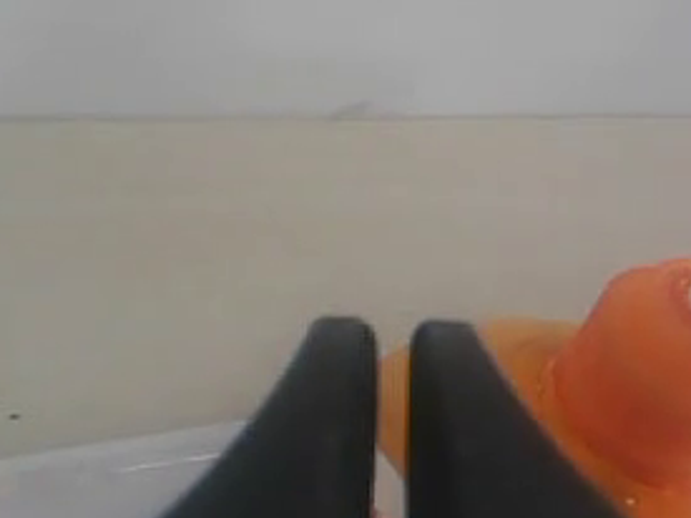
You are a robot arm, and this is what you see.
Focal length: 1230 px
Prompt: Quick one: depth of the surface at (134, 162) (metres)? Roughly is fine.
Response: Approximately 0.62 m

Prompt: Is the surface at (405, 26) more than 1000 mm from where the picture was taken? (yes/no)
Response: No

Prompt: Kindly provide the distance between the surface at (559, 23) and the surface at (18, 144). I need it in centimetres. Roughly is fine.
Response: Approximately 31 cm

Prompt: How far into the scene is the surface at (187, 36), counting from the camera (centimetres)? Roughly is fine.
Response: Approximately 61 cm

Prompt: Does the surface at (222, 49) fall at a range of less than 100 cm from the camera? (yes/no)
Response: Yes

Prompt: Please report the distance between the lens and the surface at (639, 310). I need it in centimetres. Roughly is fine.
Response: Approximately 22 cm

